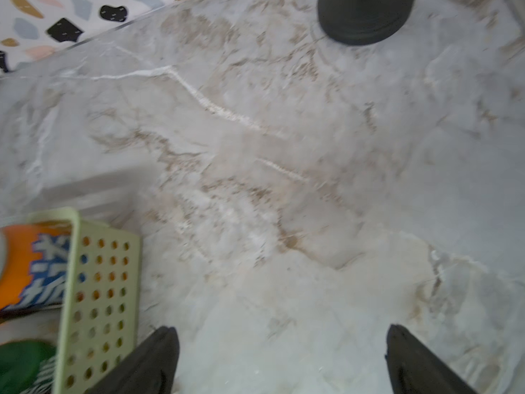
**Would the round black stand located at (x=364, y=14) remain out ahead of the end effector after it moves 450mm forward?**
no

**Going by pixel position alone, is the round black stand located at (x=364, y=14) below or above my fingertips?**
above

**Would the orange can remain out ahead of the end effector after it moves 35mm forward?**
yes

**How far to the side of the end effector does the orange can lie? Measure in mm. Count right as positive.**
-197

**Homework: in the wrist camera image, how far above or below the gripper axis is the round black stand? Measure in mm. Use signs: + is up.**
144

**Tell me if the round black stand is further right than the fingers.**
yes

